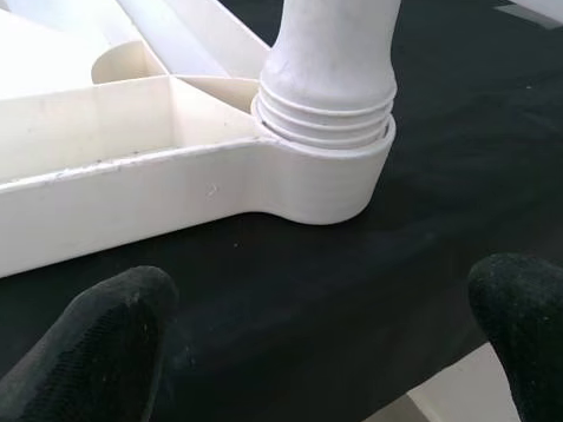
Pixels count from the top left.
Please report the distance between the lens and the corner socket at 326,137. approx. 7.0in
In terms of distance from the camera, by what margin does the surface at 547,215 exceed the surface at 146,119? approx. 2.2in
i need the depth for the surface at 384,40 approx. 6.9in
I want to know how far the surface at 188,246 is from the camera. approx. 7.1in
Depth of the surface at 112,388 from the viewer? approx. 2.8in
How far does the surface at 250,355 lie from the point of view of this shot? approx. 6.2in
